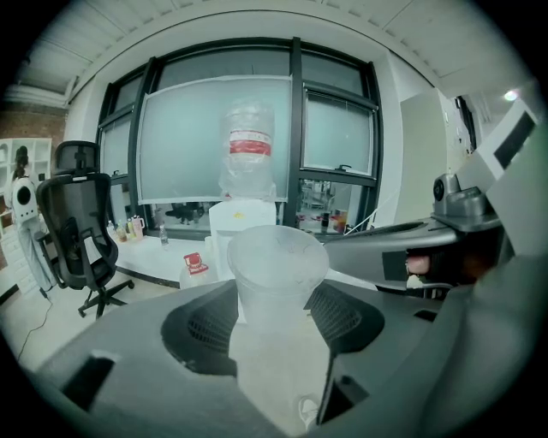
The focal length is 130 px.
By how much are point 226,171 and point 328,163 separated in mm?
951

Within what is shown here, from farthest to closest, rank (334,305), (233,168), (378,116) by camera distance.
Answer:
(378,116)
(233,168)
(334,305)

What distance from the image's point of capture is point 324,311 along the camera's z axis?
75 mm

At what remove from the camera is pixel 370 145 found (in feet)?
3.519

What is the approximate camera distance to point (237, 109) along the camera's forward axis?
447 millimetres

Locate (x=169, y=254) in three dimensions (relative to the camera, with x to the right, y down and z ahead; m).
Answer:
(-0.874, 0.305, 0.874)

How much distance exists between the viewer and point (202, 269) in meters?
0.649

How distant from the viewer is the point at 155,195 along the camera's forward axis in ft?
3.479

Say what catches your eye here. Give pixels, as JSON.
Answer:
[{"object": "cup", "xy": [276, 266]}]

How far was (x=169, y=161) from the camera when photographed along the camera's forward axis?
3.228 ft

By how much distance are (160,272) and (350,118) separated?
234.4cm

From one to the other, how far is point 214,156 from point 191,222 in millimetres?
759

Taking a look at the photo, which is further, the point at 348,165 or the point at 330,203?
the point at 330,203

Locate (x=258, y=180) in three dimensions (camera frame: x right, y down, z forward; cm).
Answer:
(-7.5, -17.1, 56.8)

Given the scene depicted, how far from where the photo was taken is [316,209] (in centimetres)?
149.6

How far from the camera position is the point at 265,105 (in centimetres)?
48.1

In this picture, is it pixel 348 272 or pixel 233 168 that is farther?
pixel 233 168

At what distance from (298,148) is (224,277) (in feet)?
3.536
